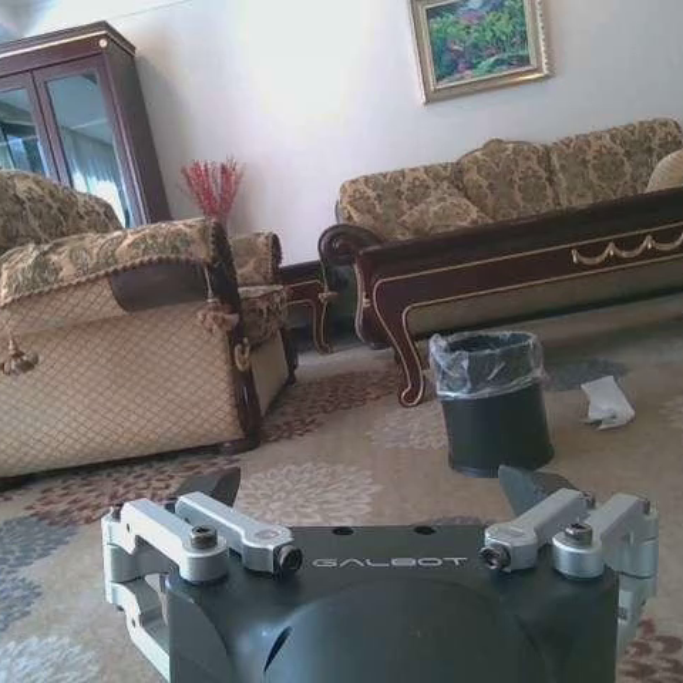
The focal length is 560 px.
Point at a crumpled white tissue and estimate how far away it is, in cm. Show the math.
Location: (606, 400)
Edges: (603, 377), (613, 428)
Size in pixels = √((613 − 603)² + (428 − 377)²) = 52 px
Physical size ≈ 11.8 cm
Distance = focal length × physical size ÷ size in pixels = 560 × 11.8 ÷ 52 = 127.1 cm
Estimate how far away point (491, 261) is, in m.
1.66
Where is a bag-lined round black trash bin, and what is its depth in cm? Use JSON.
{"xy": [493, 400], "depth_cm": 109.6}
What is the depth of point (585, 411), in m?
1.39
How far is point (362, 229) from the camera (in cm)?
279.2
